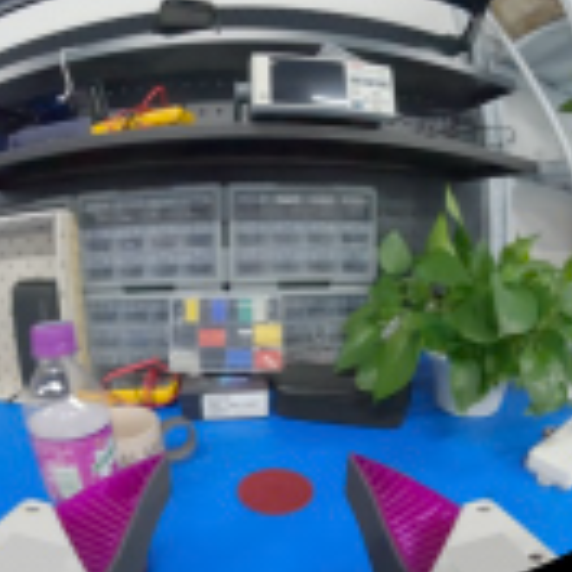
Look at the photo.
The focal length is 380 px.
**Which one is deeper in the image, the green potted plant @ <474, 314> or the pink label @ <67, 461>?**
the green potted plant

**Which one is deeper in the image, pixel <149, 366> or pixel <444, 448>?**
pixel <149, 366>

**Which one is deeper in the image, pixel <49, 136> or pixel <478, 366>?**
pixel <49, 136>

**Which one is deeper in the image, pixel <435, 114> or pixel <110, 344>?**
pixel <435, 114>

**Depth of pixel <309, 496> from the viewer, in centimeters?**
approximately 37.9 centimetres

